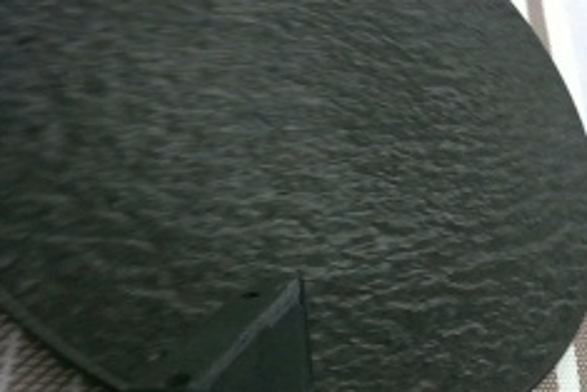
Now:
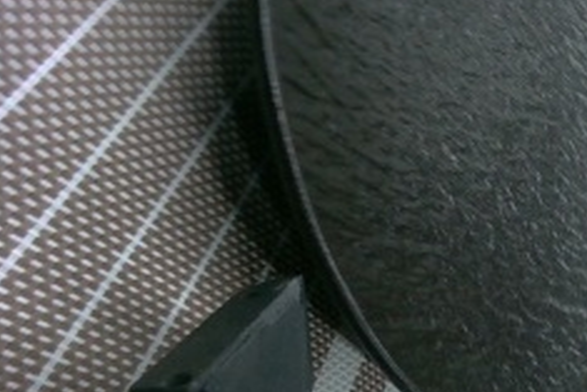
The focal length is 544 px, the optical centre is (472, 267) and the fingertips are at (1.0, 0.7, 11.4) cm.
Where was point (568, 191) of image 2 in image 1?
[465, 137]
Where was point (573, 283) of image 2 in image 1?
[512, 224]
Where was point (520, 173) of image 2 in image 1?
[392, 155]
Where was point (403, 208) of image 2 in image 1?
[250, 269]
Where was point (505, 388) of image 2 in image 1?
[444, 377]
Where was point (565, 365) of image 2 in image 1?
[527, 313]
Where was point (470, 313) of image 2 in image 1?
[375, 326]
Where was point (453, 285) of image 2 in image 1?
[345, 310]
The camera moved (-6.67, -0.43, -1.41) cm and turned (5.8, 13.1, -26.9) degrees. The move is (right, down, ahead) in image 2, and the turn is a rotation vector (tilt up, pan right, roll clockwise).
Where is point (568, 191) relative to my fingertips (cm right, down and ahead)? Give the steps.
Same point in image 1: (465, 137)
Lens distortion: small
Corrected for the turn = (465, 137) rotated by (-5.8, -13.1, 26.9) degrees = (392, 173)
Disparity in x = 392 - 568 = -176 px
Pixels from centre = 392 - 472 = -80 px
Depth = (focal length * move right - pixels from centre * move ahead) / disparity = (544 * (-6.67) - (-80) * (-1.41)) / (-176) = (-3628.48 - 112.8) / (-176) = -3741.28 / (-176) = 21.3 cm
Right of the camera = (x - centre x) * depth / focal length = (568 - 472) * 21.3 / 544 = 3.8 cm
Down from the camera = (y - centre y) * depth / focal length = (191 - 267) * 21.3 / 544 = -3.0 cm
Offset = (right, down, depth) - fingertips = (3.8, -3.0, 21.3) - (1.0, 0.7, 11.4) = (2.8, -3.7, 9.9) cm
Between the fingers? no
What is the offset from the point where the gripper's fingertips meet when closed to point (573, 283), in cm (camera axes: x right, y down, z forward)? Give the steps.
Same point in image 1: (512, 224)
Lens distortion: small
Corrected for the turn = (512, 224) rotated by (-5.8, -13.1, 26.9) degrees = (394, 271)
Disparity in x = 394 - 573 = -179 px
Pixels from centre = 394 - 472 = -78 px
Depth = (focal length * move right - pixels from centre * move ahead) / disparity = (544 * (-6.67) - (-78) * (-1.41)) / (-179) = (-3628.48 - 109.98) / (-179) = -3738.46 / (-179) = 20.9 cm
Right of the camera = (x - centre x) * depth / focal length = (573 - 472) * 20.9 / 544 = 3.9 cm
Down from the camera = (y - centre y) * depth / focal length = (283 - 267) * 20.9 / 544 = 0.6 cm
Offset = (right, down, depth) - fingertips = (3.9, 0.6, 20.9) - (1.0, 0.7, 11.4) = (2.9, -0.1, 9.5) cm
Between the fingers? no
